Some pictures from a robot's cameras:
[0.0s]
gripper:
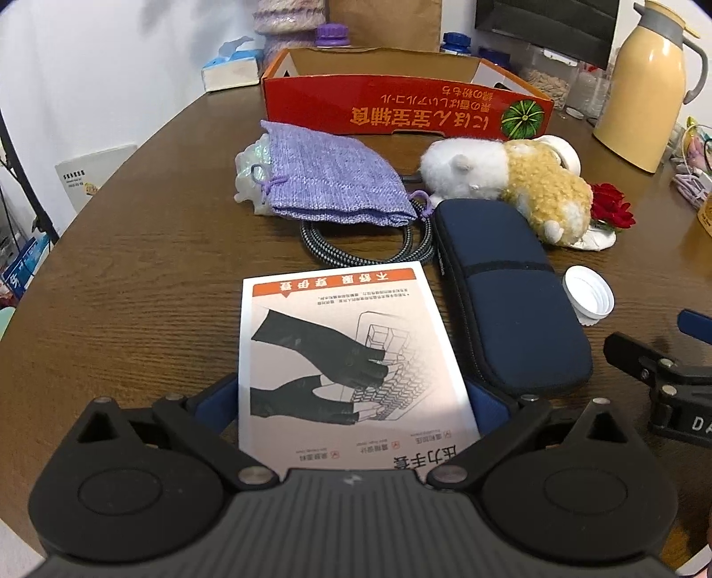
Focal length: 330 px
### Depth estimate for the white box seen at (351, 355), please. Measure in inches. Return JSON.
{"answer_in": 5.4}

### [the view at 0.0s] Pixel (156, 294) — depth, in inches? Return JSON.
{"answer_in": 7.4}

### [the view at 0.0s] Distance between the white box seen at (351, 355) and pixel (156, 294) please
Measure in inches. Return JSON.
{"answer_in": 5.4}

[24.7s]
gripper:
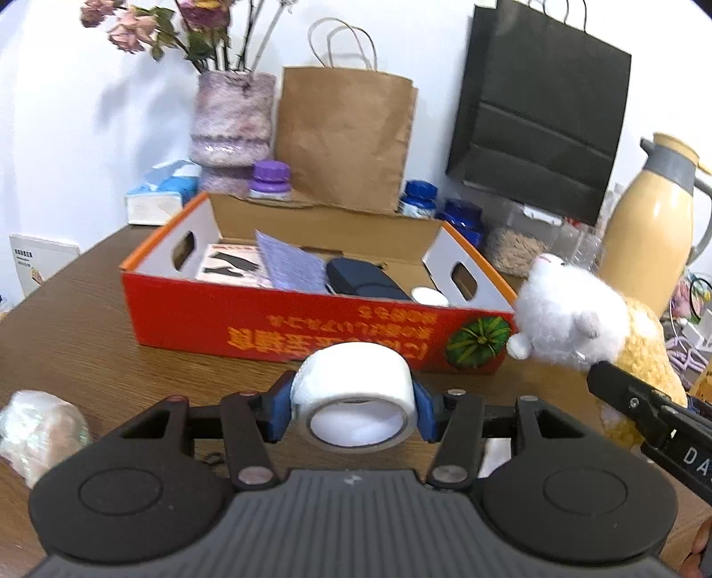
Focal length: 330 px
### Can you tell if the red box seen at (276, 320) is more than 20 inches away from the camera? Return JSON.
{"answer": false}

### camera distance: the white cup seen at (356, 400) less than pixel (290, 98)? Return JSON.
{"answer": true}

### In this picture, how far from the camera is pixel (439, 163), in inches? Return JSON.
{"answer_in": 20.8}

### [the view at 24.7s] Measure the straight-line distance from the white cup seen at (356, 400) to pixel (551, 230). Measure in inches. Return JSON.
{"answer_in": 19.5}

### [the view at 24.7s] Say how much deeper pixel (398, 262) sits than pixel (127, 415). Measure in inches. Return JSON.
{"answer_in": 11.1}

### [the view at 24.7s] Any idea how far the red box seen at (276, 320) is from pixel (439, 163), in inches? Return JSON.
{"answer_in": 17.3}

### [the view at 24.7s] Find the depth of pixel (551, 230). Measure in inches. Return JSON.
{"answer_in": 18.3}

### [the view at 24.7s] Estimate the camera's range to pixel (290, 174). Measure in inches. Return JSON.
{"answer_in": 19.4}

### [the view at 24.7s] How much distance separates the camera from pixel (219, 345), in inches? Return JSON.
{"answer_in": 9.3}

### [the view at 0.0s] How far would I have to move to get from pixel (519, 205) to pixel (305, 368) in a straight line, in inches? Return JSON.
{"answer_in": 7.0}

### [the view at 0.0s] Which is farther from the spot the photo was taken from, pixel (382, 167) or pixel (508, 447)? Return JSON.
{"answer": "pixel (382, 167)"}

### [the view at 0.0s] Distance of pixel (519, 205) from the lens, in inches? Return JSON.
{"answer_in": 8.1}

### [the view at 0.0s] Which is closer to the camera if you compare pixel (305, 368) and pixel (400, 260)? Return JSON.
{"answer": "pixel (305, 368)"}

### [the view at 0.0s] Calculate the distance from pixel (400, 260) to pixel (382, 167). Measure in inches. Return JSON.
{"answer_in": 3.0}

